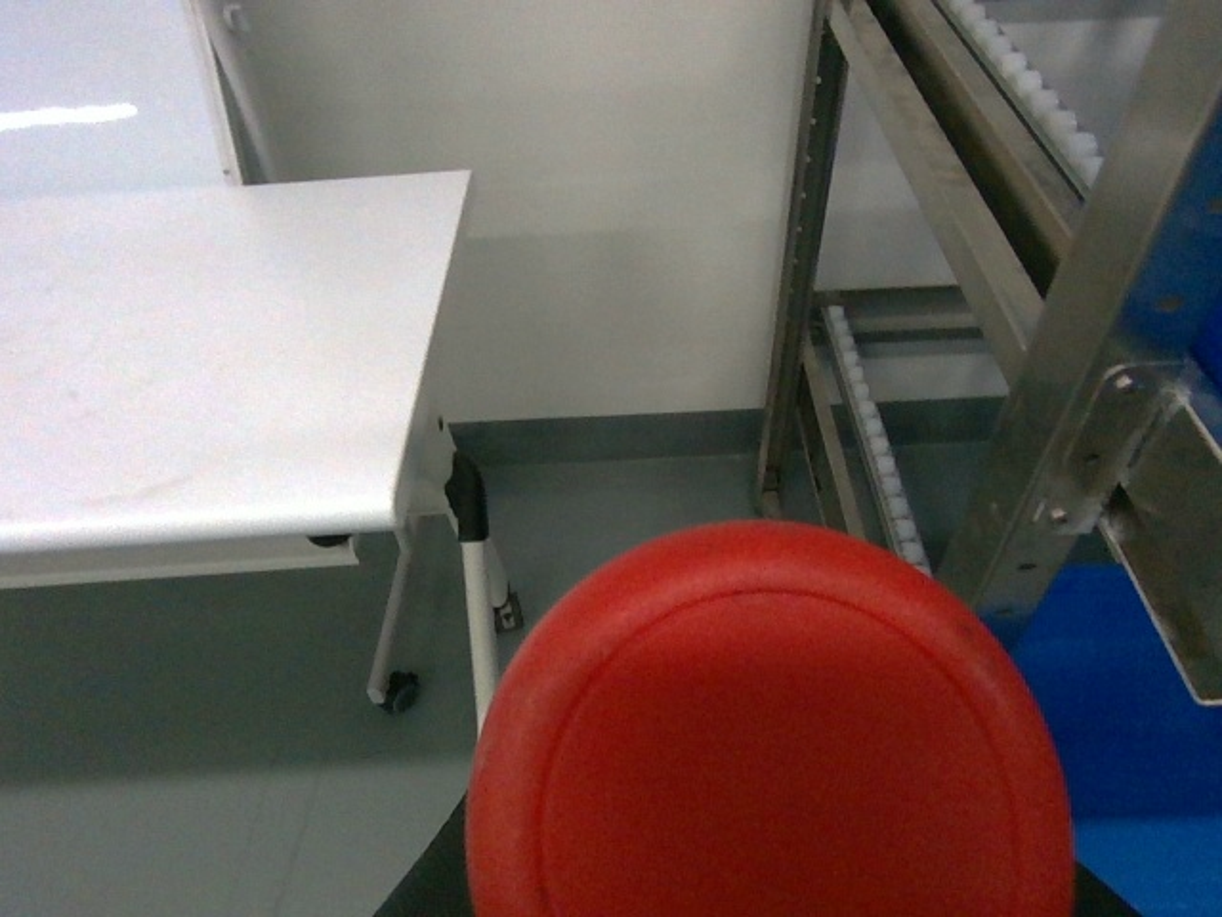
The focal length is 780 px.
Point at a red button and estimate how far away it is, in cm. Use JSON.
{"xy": [764, 734], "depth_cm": 7.1}
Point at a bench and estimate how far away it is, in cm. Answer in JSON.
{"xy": [212, 365], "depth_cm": 56.3}
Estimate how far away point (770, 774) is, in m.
0.071
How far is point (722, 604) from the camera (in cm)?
7.3
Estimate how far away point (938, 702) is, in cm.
7.1
